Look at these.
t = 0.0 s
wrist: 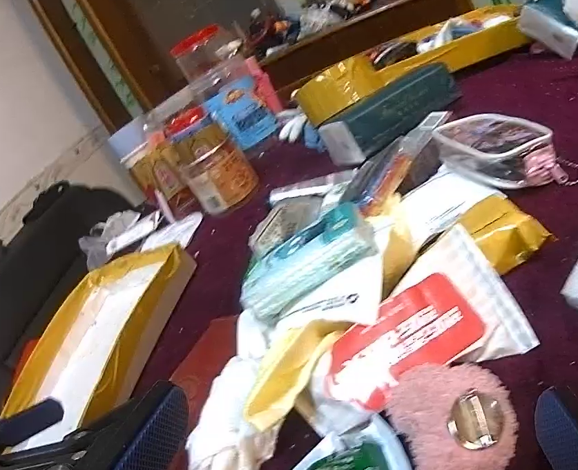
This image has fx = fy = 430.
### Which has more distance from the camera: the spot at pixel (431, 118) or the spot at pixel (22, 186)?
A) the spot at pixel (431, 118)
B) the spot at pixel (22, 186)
B

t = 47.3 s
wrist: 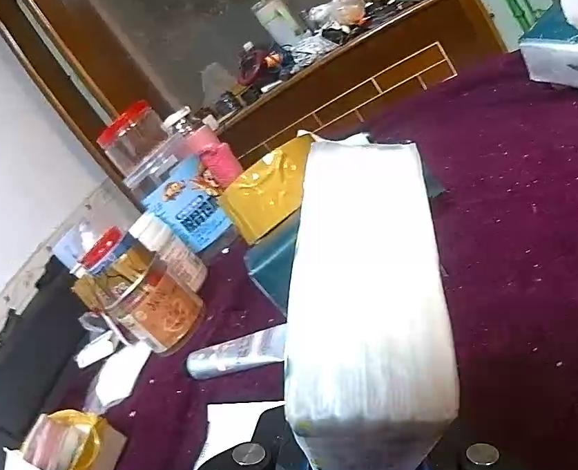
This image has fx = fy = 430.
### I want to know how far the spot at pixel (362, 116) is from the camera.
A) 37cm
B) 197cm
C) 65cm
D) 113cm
D

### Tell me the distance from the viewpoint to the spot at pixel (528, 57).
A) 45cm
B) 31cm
B

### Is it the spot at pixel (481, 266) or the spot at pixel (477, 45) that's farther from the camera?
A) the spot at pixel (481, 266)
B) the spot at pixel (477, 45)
B

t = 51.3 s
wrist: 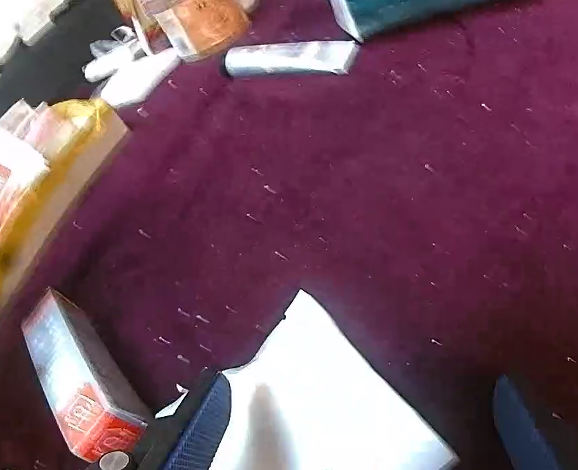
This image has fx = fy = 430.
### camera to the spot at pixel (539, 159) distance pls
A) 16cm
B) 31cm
A

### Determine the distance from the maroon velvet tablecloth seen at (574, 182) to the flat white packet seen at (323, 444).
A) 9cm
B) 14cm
B

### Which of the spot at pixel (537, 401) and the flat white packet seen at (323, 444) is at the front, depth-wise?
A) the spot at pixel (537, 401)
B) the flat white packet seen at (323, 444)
A

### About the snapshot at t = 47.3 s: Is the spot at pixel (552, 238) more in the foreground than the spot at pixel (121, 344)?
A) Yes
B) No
A

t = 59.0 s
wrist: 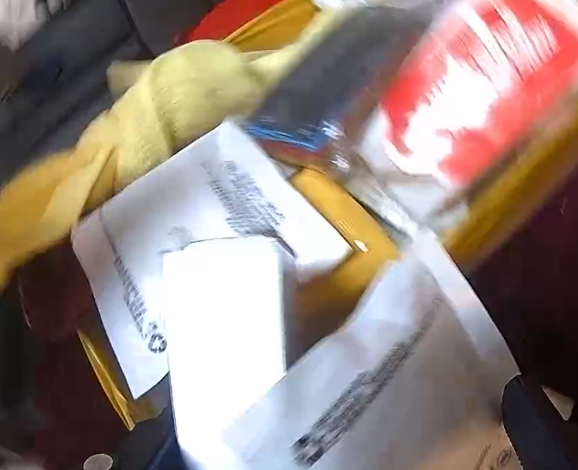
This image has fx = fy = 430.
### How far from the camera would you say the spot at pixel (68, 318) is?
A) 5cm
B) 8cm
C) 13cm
C

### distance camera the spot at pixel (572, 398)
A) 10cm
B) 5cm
A

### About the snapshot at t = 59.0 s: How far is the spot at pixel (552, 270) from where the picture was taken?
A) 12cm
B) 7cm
A

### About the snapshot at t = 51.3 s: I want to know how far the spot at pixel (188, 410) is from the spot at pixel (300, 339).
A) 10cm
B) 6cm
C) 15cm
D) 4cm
B

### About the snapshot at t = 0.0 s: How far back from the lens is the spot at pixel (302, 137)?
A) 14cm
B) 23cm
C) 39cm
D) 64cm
D

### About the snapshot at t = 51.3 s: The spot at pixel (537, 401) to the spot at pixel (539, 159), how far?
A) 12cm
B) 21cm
A

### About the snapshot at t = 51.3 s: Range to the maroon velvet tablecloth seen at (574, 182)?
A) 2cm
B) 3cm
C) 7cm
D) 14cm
D

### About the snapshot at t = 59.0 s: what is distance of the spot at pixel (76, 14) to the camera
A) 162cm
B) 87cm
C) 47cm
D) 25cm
B

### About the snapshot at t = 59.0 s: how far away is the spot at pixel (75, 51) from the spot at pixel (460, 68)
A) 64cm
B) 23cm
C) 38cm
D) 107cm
D

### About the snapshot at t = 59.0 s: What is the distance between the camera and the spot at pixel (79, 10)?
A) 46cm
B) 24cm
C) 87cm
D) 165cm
C

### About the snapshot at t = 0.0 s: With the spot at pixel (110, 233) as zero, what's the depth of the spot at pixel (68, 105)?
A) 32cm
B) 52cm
B

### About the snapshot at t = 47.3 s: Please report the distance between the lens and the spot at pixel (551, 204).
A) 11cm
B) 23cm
B

